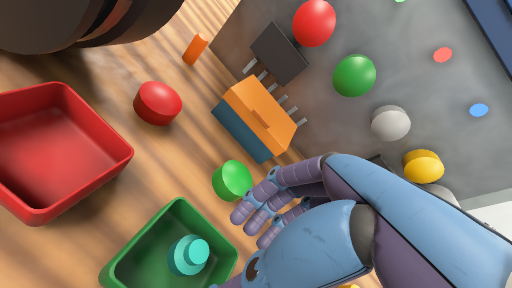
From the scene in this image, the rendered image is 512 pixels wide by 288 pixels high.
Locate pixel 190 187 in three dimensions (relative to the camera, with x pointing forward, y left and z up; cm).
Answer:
(29.0, 9.1, -6.1)

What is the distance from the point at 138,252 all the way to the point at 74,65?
0.24 meters

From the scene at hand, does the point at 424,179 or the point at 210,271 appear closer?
the point at 210,271

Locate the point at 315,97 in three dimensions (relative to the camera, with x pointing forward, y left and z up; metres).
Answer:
(0.468, -0.134, 0.104)

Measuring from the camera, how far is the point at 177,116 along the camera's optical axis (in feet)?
1.10

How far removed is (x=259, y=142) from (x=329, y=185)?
0.28 m

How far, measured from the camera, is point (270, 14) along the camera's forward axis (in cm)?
41.9

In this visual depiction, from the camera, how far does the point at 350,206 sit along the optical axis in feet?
0.27

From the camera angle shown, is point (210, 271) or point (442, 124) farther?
point (442, 124)

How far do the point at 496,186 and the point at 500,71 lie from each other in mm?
241

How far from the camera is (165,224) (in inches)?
9.53

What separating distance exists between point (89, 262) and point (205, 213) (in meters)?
0.13

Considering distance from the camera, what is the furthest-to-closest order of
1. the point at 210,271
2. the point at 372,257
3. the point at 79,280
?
1. the point at 210,271
2. the point at 79,280
3. the point at 372,257

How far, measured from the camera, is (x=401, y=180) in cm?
8.5

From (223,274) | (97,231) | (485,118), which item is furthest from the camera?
(485,118)

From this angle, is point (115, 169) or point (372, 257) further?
point (115, 169)

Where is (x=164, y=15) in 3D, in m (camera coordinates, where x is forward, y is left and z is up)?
(0.211, 0.093, 0.131)

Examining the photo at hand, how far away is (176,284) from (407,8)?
1.690 feet

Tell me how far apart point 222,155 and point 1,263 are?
9.98 inches

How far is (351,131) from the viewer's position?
47.6cm

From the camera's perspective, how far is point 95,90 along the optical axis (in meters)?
0.27

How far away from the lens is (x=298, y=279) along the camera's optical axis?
3.29 inches

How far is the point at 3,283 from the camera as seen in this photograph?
152 mm
